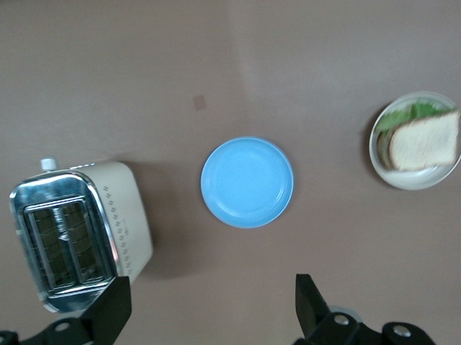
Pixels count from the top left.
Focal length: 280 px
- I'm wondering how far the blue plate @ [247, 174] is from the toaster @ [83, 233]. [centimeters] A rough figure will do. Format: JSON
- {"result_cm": 34}
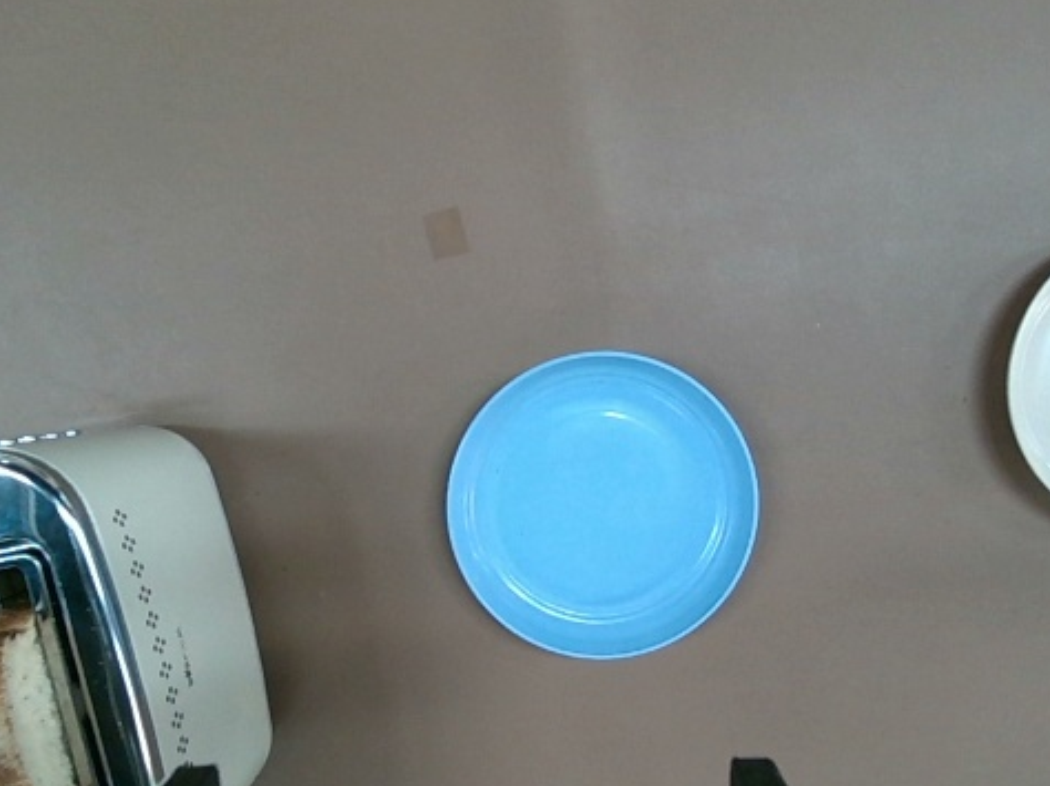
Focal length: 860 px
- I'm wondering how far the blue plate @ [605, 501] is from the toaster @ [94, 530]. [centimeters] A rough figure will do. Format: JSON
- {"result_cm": 30}
